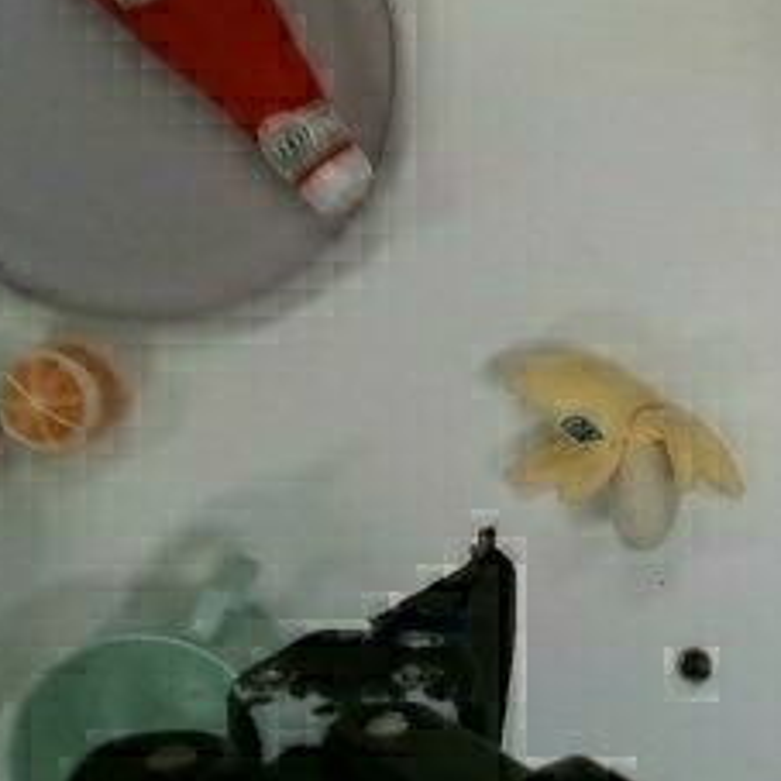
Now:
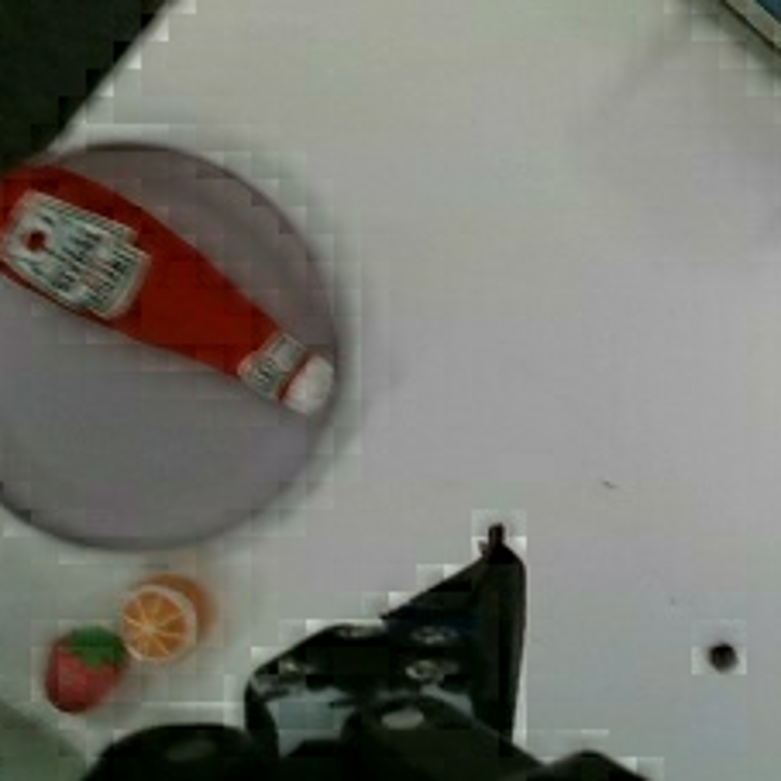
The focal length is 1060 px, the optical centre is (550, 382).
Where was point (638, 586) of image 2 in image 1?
hidden
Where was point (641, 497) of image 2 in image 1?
hidden
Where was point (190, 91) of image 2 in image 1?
out of view
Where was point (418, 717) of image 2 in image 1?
on the gripper
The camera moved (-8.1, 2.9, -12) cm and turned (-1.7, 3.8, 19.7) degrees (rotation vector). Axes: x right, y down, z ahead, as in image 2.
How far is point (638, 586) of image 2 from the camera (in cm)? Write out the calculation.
In image 1: hidden, so can't triangulate
Estimated depth ≈ 64.1 cm
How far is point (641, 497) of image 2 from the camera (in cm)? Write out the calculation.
In image 1: hidden, so can't triangulate
Estimated depth ≈ 64.1 cm
